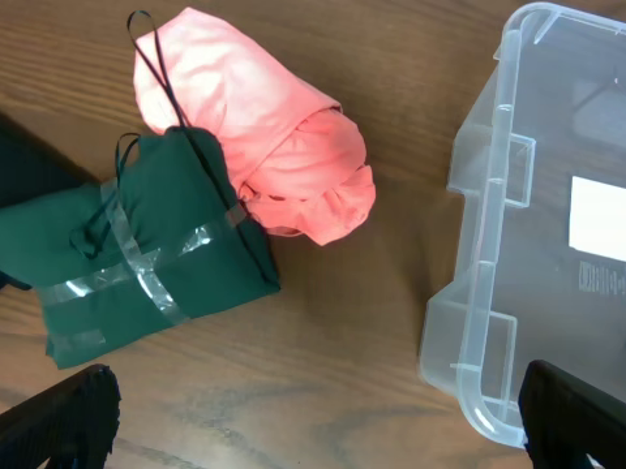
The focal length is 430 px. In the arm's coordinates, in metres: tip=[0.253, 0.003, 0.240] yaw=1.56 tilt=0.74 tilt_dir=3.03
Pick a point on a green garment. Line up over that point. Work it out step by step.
Green garment: pixel (222, 275)
Going straight down, the gripper lands at: (279, 365)
Error right in the picture ~ -0.045 m
Error up in the picture ~ 0.064 m
Picture right, in the arm's axes = (cos(yaw), sin(yaw)) = (cos(1.56), sin(1.56)) = (0.011, 1.000)
Picture up, in the arm's axes = (-sin(yaw), cos(yaw)) = (-1.000, 0.011)
Move = error right * picture right + error up * picture up = -0.045 * (0.011, 1.000) + 0.064 * (-1.000, 0.011) = (-0.064, -0.044) m
New position = tip + move = (0.253, 0.003) + (-0.064, -0.044) = (0.189, -0.041) m
Length of the move = sqrt((-0.064)**2 + (-0.044)**2) = 0.078 m
Lined up already (within 0.02 m)? 0.078 >= 0.02, so no
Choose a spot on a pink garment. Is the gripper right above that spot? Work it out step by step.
Pink garment: pixel (291, 142)
Going straight down, the gripper lands at: (279, 365)
Error right in the picture ~ 0.002 m
Error up in the picture ~ 0.166 m
Picture right, in the arm's axes = (cos(yaw), sin(yaw)) = (cos(1.56), sin(1.56)) = (0.011, 1.000)
Picture up, in the arm's axes = (-sin(yaw), cos(yaw)) = (-1.000, 0.011)
Move = error right * picture right + error up * picture up = 0.002 * (0.011, 1.000) + 0.166 * (-1.000, 0.011) = (-0.166, 0.004) m
New position = tip + move = (0.253, 0.003) + (-0.166, 0.004) = (0.087, 0.007) m
Length of the move = sqrt((-0.166)**2 + 0.004**2) = 0.166 m
Lined up (within 0.02 m)? 0.166 >= 0.02, so no
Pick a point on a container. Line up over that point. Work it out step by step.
Container: pixel (599, 111)
Going straight down, the gripper lands at: (279, 365)
Error right in the picture ~ 0.257 m
Error up in the picture ~ 0.205 m
Picture right, in the arm's axes = (cos(yaw), sin(yaw)) = (cos(1.56), sin(1.56)) = (0.011, 1.000)
Picture up, in the arm's axes = (-sin(yaw), cos(yaw)) = (-1.000, 0.011)
Move = error right * picture right + error up * picture up = 0.257 * (0.011, 1.000) + 0.205 * (-1.000, 0.011) = (-0.202, 0.259) m
New position = tip + move = (0.253, 0.003) + (-0.202, 0.259) = (0.051, 0.262) m
Length of the move = sqrt((-0.202)**2 + 0.259**2) = 0.328 m
Lined up already (within 0.02 m)? 0.328 >= 0.02, so no
